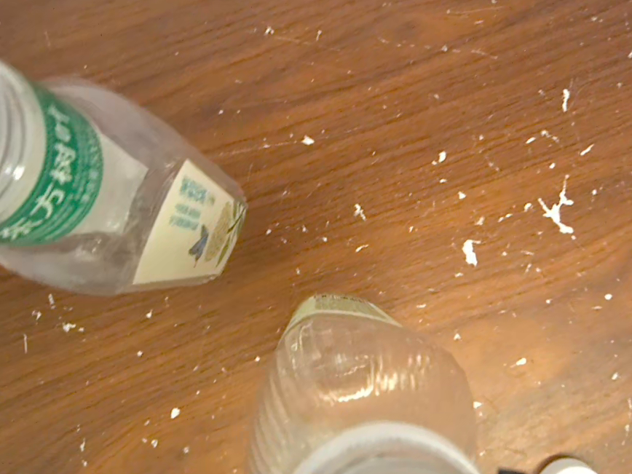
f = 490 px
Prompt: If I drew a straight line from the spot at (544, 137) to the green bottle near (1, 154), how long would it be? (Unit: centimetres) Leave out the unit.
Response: 27.5

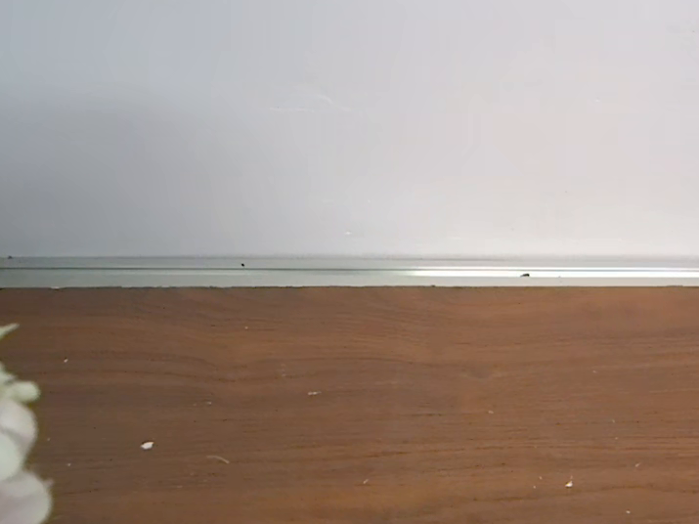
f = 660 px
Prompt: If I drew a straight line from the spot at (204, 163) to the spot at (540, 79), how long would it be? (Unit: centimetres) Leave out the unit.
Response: 22.5

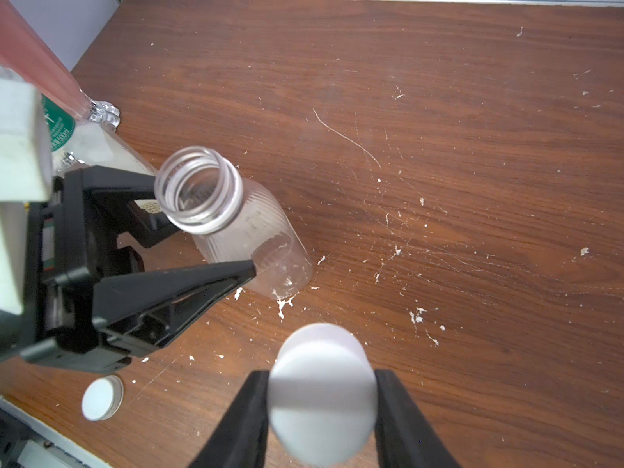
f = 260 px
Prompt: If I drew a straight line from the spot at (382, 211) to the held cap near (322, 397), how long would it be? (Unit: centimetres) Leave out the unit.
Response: 26.7

